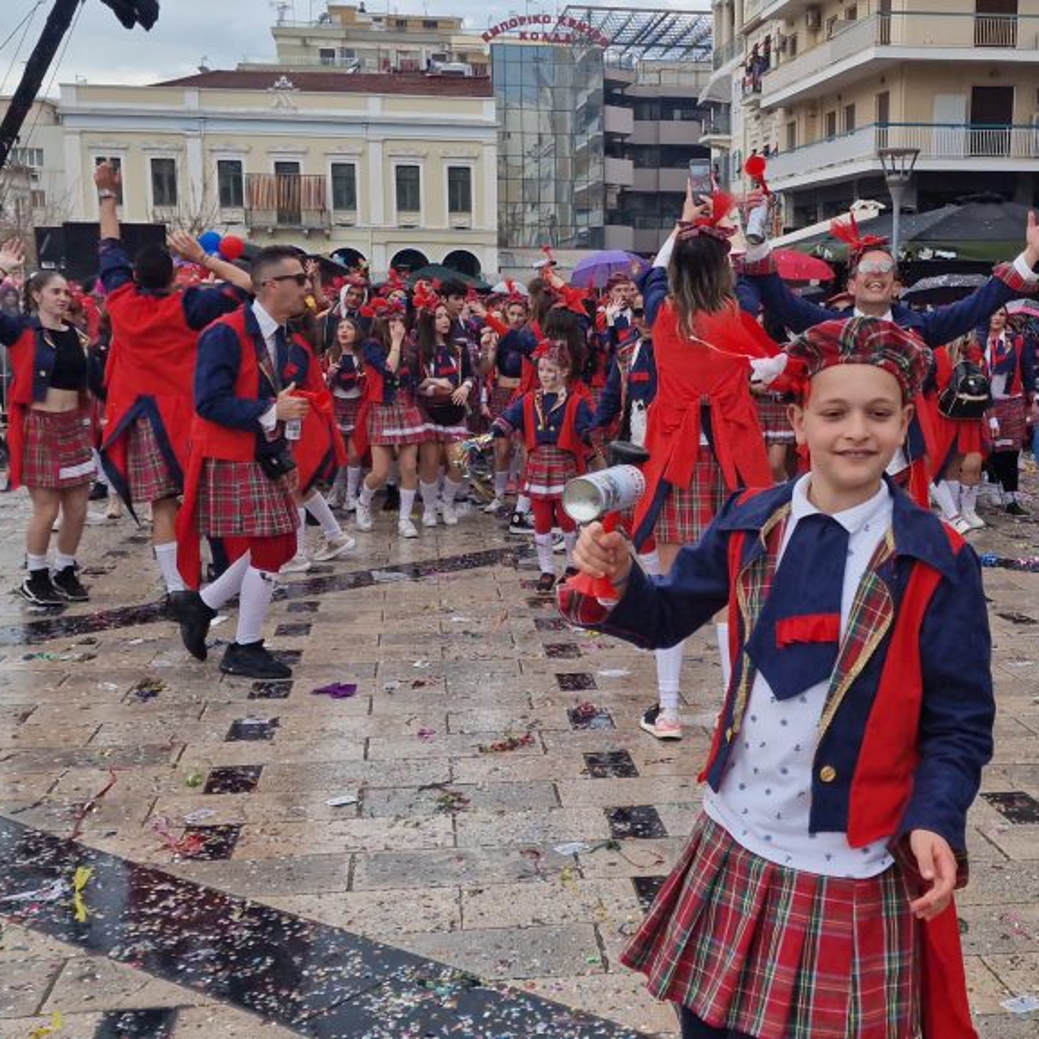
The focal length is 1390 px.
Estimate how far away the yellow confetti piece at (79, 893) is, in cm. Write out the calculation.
Endpoints: (84, 865), (77, 921)
Real span: about 16.7 cm
Span in the image = sqrt((84 - 77)^2 + (921 - 865)^2) = 56 px
Depth = focal length * real span / span in the image = 1390 * 16.7 / 56 = 414.5 cm
